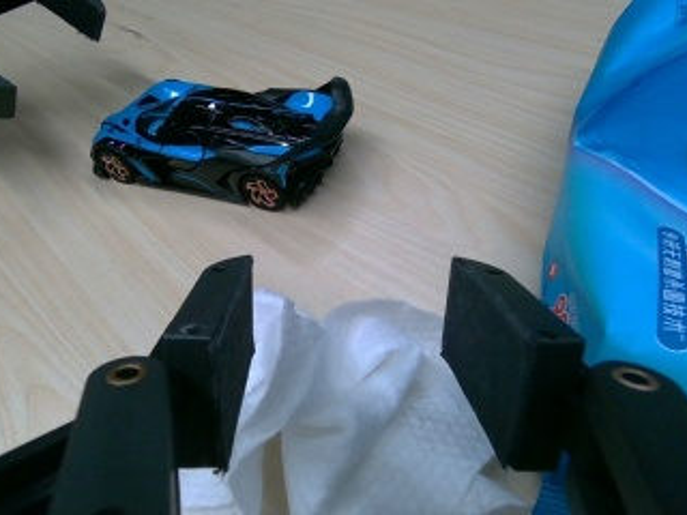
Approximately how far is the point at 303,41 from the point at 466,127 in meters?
0.153

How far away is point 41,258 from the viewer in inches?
8.47

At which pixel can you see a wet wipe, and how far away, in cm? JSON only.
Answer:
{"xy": [366, 428], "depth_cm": 14.1}

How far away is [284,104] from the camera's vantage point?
0.759 ft

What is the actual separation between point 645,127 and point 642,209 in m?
0.038

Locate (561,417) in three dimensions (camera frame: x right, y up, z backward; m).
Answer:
(0.033, -0.025, -0.074)

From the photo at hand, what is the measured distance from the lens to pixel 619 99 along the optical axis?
0.549ft

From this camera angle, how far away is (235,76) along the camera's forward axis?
0.314 meters

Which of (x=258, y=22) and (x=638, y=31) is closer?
(x=638, y=31)

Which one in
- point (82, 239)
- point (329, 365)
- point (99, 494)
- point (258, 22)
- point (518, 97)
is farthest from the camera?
point (258, 22)

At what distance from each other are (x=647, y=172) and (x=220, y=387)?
134 millimetres

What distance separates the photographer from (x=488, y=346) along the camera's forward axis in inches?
3.34

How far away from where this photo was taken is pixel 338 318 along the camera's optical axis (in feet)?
0.537

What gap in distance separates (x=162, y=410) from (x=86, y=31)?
29.4cm

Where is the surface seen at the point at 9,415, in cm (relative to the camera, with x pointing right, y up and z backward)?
(-12.5, -5.9, -16.3)

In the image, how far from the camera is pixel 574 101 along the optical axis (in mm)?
259

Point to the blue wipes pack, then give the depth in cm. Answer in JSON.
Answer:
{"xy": [664, 215], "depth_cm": 12.7}

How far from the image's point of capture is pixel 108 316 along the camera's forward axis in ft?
0.622

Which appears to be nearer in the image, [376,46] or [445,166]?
[445,166]
